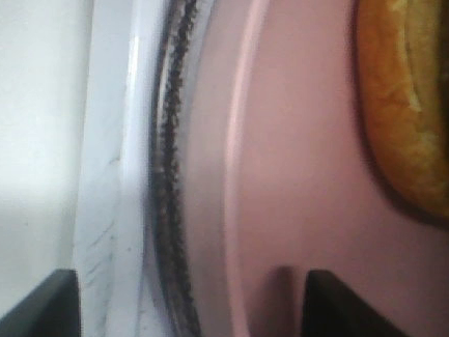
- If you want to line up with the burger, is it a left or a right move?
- Right.
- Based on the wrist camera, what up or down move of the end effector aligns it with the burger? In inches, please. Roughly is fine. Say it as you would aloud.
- Two inches up.
